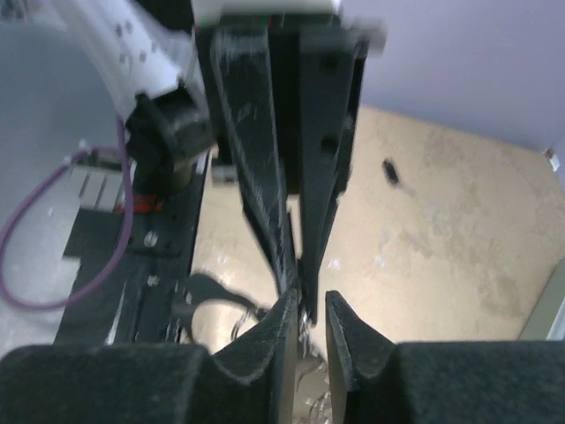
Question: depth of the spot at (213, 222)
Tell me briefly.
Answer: Maybe 497 mm.

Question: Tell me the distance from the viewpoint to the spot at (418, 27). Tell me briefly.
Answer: 618 mm.

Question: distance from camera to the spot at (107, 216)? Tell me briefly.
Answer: Approximately 458 mm.

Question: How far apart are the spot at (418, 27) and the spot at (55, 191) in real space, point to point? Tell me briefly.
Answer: 584 mm or so.

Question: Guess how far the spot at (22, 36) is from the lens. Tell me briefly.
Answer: 578 mm, roughly.

